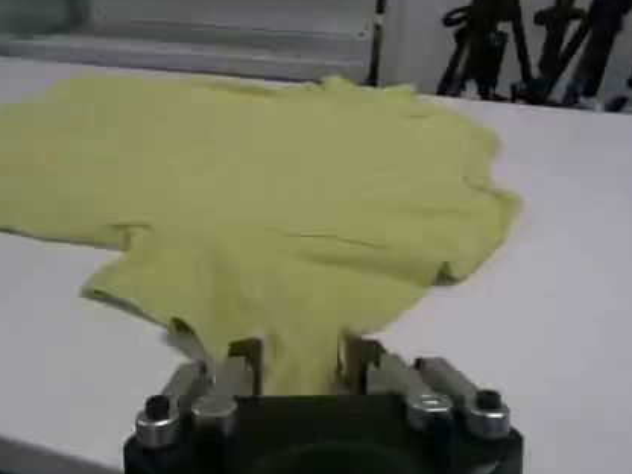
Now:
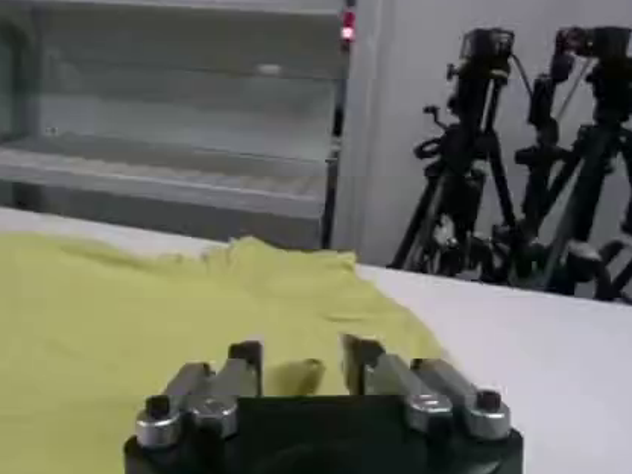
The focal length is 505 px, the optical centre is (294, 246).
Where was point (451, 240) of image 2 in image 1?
[477, 97]
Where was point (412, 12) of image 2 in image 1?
out of view
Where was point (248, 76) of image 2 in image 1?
out of view
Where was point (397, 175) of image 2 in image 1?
[425, 46]
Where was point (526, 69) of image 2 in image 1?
out of view
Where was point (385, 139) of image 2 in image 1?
[414, 10]
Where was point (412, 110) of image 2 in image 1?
out of view
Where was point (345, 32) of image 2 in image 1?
out of view
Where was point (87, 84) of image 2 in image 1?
out of view
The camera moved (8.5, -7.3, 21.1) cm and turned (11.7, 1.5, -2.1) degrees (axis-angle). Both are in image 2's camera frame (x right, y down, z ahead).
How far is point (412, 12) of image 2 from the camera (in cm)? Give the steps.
Same point in image 1: out of view, so can't triangulate
Depth: about 130.3 cm
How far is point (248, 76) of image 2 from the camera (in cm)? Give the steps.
Same point in image 1: out of view, so can't triangulate
Depth: about 128.0 cm
